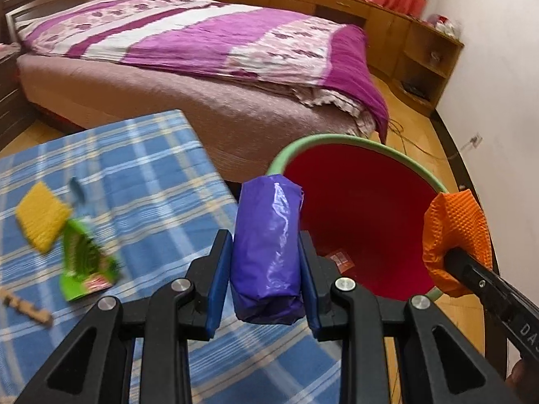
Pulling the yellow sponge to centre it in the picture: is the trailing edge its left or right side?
Left.
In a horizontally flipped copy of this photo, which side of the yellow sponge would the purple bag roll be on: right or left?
Left.
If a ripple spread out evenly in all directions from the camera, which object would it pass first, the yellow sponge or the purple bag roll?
The purple bag roll.
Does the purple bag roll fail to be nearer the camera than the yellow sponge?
No.
